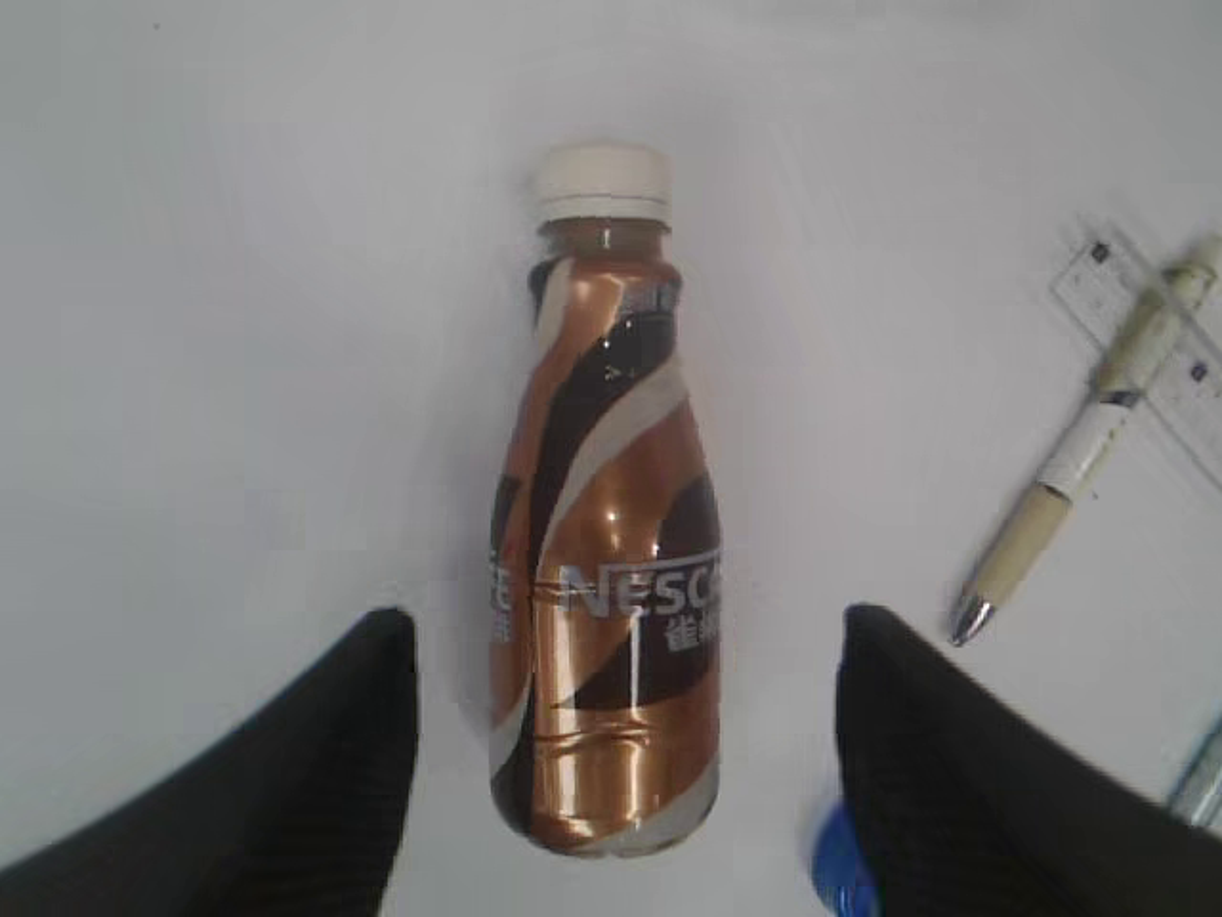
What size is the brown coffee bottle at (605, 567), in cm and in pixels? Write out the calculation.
True size ≈ 16.1 cm
Edge pixels: (605, 144), (605, 856)
Size in pixels = 856 − 144 = 712 px
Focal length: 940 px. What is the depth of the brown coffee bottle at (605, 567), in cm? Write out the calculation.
Depth = focal length × true size ÷ size in pixels = 940 × 16.1 ÷ 712 = 21.3 cm
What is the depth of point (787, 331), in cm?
26.8
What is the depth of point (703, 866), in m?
0.28
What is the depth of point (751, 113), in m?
0.26
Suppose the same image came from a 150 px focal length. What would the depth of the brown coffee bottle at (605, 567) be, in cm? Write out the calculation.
Depth = focal length × true size ÷ size in pixels = 150 × 16.1 ÷ 712 = 3.4 cm
